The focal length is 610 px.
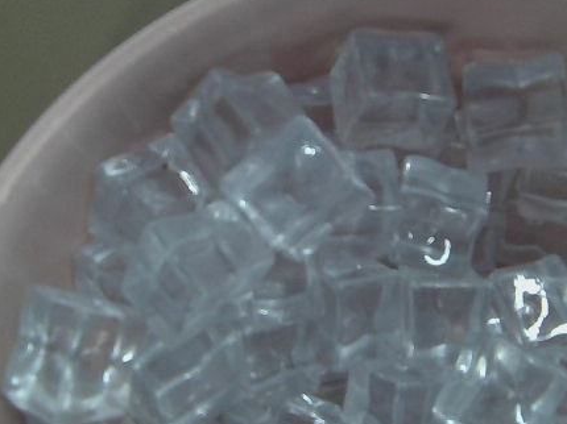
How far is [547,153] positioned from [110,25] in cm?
14.5

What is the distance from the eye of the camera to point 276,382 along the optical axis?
0.522 feet

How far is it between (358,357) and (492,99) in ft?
0.25

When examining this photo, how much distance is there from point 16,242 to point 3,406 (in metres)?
0.04

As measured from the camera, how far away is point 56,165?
0.406ft

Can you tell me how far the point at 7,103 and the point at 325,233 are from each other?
4.81 inches

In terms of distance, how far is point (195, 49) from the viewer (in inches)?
5.00

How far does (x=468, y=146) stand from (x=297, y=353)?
0.228 feet

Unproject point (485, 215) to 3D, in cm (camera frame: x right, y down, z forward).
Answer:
(5.4, 0.1, 16.1)

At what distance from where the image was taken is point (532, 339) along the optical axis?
0.16 metres

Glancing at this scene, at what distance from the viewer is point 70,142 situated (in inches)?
4.88

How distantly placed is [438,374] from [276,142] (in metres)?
0.07

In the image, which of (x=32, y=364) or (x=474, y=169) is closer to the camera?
(x=32, y=364)

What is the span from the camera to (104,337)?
0.14m

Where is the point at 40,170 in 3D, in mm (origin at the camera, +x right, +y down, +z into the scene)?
(-48, -8, 121)

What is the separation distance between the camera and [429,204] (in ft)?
0.52

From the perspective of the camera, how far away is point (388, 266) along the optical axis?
0.16 metres

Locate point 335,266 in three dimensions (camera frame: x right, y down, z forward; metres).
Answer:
(0.013, 0.014, 0.158)

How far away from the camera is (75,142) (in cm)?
12.5

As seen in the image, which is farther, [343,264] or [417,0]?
[343,264]
